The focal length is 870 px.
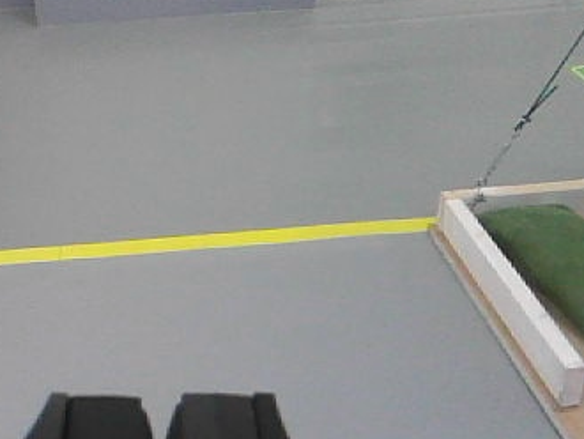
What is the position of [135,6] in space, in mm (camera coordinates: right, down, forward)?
(-528, -723, 2940)

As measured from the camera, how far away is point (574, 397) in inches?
54.51

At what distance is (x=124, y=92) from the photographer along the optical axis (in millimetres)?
2433

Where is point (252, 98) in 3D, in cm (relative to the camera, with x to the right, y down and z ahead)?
(-10.9, -33.2, 241.0)

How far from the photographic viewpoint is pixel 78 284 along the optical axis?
1.65 meters

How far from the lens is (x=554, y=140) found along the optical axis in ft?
7.32

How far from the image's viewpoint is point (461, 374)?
1470 mm

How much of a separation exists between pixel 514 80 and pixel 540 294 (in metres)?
1.04

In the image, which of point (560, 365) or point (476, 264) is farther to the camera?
point (476, 264)

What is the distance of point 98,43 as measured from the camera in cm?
277.0

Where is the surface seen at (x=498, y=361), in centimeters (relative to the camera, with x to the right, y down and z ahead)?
(33.2, 23.3, 150.1)

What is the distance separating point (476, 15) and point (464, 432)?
1903 mm

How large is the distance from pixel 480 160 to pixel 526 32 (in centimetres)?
86.5

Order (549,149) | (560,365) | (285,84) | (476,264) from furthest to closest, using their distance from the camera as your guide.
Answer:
(285,84)
(549,149)
(476,264)
(560,365)

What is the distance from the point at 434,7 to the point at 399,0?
0.14m

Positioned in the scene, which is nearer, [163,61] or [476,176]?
[476,176]

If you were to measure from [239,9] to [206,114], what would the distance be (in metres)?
0.83

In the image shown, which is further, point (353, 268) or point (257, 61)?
point (257, 61)

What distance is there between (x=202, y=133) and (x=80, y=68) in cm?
59.9

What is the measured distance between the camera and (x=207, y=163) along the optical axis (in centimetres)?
207.9

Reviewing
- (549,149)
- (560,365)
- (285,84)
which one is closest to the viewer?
(560,365)

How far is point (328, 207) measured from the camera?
6.287 feet

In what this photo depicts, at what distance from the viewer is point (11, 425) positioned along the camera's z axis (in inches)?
52.03
